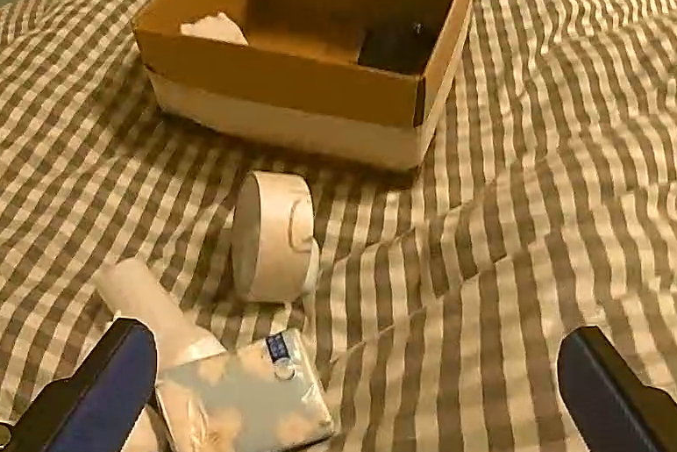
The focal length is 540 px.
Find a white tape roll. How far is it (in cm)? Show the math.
Location: (274, 235)
Edge pixels: (275, 173), (275, 304)
Span in pixels = 304 - 173 = 131 px
Physical span ≈ 7.3 cm
Distance = focal length · physical span / span in pixels = 540 · 7.3 / 131 = 30.1 cm
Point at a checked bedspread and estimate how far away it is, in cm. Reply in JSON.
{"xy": [623, 203], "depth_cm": 26.2}
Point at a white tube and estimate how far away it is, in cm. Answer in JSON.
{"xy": [154, 304], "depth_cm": 26.2}
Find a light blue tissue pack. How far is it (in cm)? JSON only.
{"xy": [248, 405], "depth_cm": 21.4}
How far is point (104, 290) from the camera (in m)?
0.266
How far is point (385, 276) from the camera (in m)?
0.310
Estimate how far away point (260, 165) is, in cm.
40.5
